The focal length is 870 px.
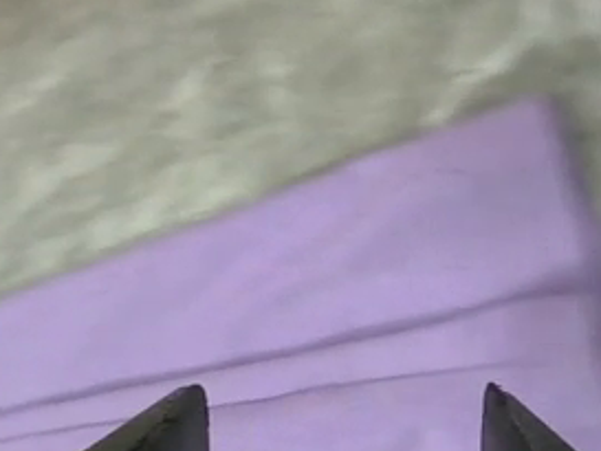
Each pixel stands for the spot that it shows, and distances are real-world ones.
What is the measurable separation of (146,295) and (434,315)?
9.3 cm

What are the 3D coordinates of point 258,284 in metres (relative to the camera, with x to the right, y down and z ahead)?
(-0.013, 0.019, 0.271)

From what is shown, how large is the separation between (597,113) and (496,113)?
1.13 inches

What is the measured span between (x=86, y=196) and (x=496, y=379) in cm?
14.2

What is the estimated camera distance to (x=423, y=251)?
0.258 metres

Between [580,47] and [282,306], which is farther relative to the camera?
[282,306]

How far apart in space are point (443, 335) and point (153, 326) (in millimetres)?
93

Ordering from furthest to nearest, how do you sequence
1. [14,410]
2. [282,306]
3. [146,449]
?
[14,410] > [282,306] > [146,449]

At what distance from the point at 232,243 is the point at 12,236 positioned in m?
0.076

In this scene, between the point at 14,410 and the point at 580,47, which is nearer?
the point at 580,47

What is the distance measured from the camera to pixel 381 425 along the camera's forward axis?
0.262 meters

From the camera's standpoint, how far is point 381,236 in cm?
26.1

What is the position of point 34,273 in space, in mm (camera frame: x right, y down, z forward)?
(-87, 16, 291)

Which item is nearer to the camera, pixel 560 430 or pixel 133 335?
pixel 560 430

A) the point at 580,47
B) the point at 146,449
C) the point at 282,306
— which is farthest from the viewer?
the point at 282,306

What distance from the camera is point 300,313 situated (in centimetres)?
26.8

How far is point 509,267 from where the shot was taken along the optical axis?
0.251 meters

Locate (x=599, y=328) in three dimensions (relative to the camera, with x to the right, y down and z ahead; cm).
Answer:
(8.7, 3.0, 24.5)

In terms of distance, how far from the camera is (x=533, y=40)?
249mm

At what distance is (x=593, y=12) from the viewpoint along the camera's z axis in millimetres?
245

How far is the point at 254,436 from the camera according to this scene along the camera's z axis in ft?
0.893

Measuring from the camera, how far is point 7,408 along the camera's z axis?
295 millimetres

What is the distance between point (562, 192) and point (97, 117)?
146 mm
